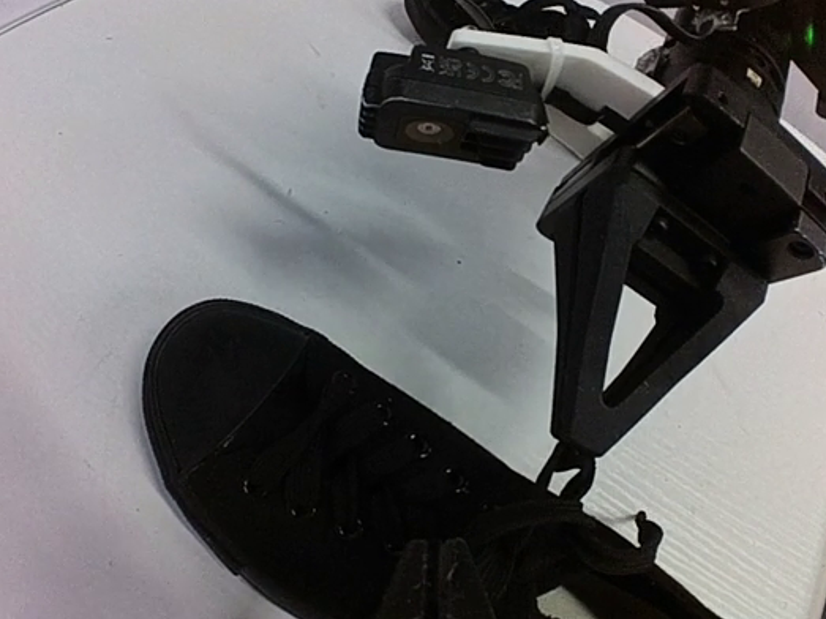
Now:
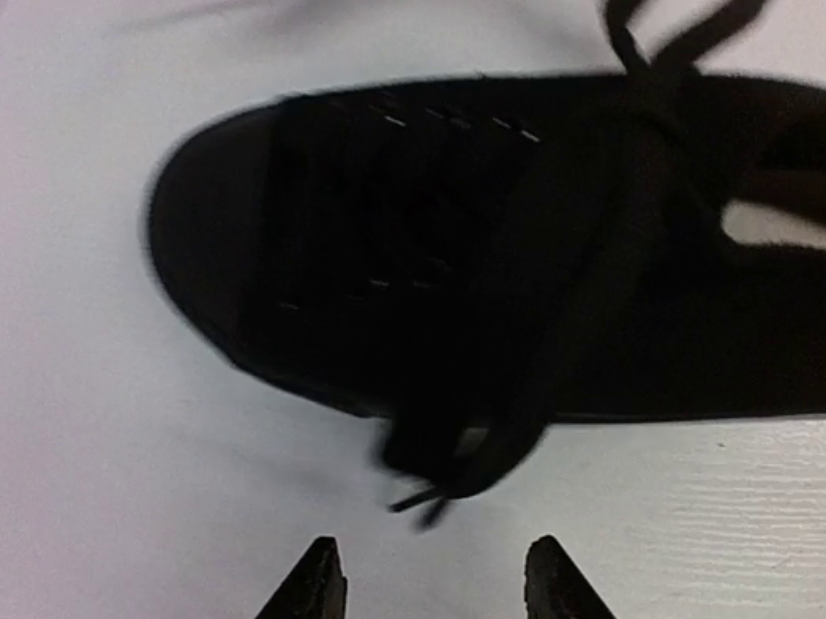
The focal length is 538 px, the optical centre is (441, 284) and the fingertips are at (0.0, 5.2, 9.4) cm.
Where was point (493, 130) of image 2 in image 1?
[442, 473]
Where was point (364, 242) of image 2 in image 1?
[323, 484]
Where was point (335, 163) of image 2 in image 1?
[335, 425]
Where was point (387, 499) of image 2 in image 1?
out of view
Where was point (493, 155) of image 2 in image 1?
[436, 494]
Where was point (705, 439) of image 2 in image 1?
out of view
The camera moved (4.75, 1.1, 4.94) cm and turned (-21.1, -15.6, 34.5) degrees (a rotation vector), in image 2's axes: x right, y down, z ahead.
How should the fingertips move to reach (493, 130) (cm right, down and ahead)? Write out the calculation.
Same point in image 1: (442, 473)
Lens distortion: small
Without the rotation = (442, 473) rotated by (21.1, 15.6, -34.5) degrees = (632, 205)
Disparity in x = 632 - 493 = 139 px
Pixels from centre = 632 - 441 = 191 px
Depth = (focal length * move right - pixels from centre * move ahead) / disparity = (538 * 4.75 - 191 * 4.94) / 139 = (2555.5 - 943.54) / 139 = 1611.96 / 139 = 11.6 cm
Right of the camera = (x - centre x) * depth / focal length = (493 - 441) * 11.6 / 538 = 1.1 cm
Down from the camera = (y - centre y) * depth / focal length = (130 - 284) * 11.6 / 538 = -3.3 cm
From the fingertips = (right, down, depth) - fingertips = (1.1, -3.3, 11.6) - (0.0, 5.2, 9.4) = (1.1, -8.5, 2.2) cm
If I closed now, would that point be between the fingertips? no
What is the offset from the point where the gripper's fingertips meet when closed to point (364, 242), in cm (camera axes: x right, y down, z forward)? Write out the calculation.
Same point in image 1: (323, 484)
Lens distortion: small
Without the rotation = (323, 484) rotated by (21.1, 15.6, -34.5) degrees = (536, 274)
Disparity in x = 536 - 364 = 172 px
Pixels from centre = 536 - 441 = 95 px
Depth = (focal length * move right - pixels from centre * move ahead) / disparity = (538 * 4.75 - 95 * 4.94) / 172 = (2555.5 - 469.3) / 172 = 2086.2 / 172 = 12.1 cm
Right of the camera = (x - centre x) * depth / focal length = (364 - 441) * 12.1 / 538 = -1.7 cm
Down from the camera = (y - centre y) * depth / focal length = (242 - 284) * 12.1 / 538 = -0.9 cm
From the fingertips = (right, down, depth) - fingertips = (-1.7, -0.9, 12.1) - (0.0, 5.2, 9.4) = (-1.7, -6.1, 2.7) cm
If I closed now, would that point be between the fingertips? no
